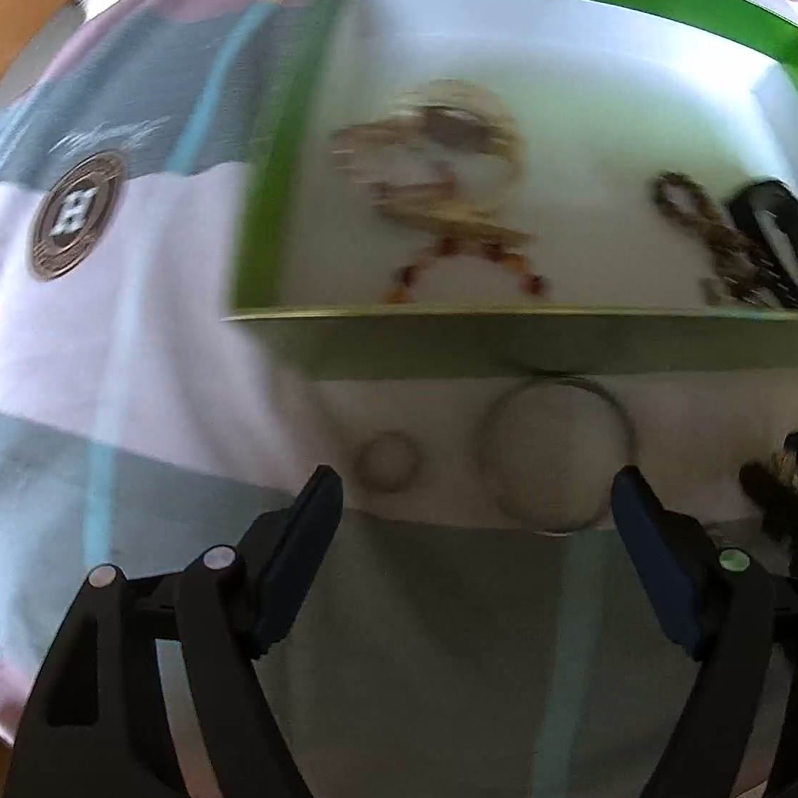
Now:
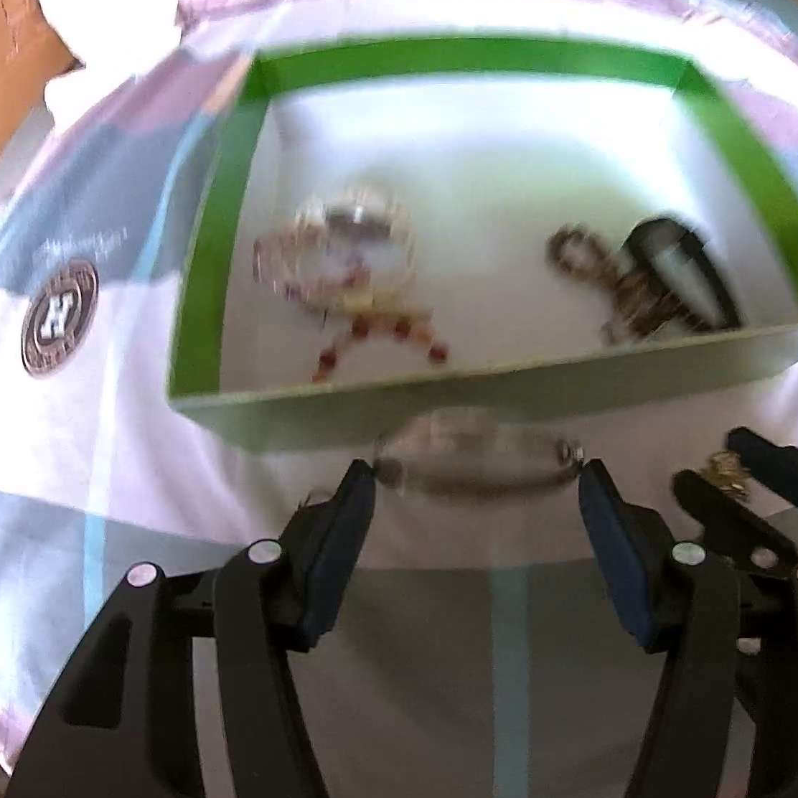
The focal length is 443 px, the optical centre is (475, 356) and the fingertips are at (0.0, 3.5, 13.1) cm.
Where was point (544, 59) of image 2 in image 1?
[648, 0]
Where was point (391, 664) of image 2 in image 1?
[450, 637]
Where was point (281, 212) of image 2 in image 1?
[355, 109]
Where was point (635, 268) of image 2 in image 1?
[735, 229]
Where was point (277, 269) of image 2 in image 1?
[357, 166]
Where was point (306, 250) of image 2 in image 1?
[393, 148]
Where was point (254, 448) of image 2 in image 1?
[311, 372]
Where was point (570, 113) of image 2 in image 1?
[673, 59]
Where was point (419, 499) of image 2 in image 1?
[495, 449]
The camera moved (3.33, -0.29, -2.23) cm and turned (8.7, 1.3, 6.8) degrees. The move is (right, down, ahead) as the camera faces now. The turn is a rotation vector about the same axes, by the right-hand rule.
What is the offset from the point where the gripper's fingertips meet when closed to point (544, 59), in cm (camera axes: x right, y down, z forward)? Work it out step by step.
Same point in image 1: (648, 0)
Lens distortion: too large to triangulate
Estimated depth ≈ 22.0 cm
Right of the camera ≈ 4.2 cm
Down from the camera ≈ -17.8 cm
From the fingertips = (right, down, depth) - fingertips = (4.2, -17.8, 22.0) - (0.0, 3.5, 13.1) = (4.2, -21.3, 8.9) cm
Would closing now pinch that exact spot? no
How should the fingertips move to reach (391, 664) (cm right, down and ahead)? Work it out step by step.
Same point in image 1: (450, 637)
Lens distortion: too large to triangulate
Estimated depth ≈ 14.2 cm
Right of the camera ≈ -3.3 cm
Down from the camera ≈ 12.2 cm
From the fingertips = (right, down, depth) - fingertips = (-3.3, 12.2, 14.2) - (0.0, 3.5, 13.1) = (-3.3, 8.7, 1.1) cm
Would closing now pinch that exact spot? no
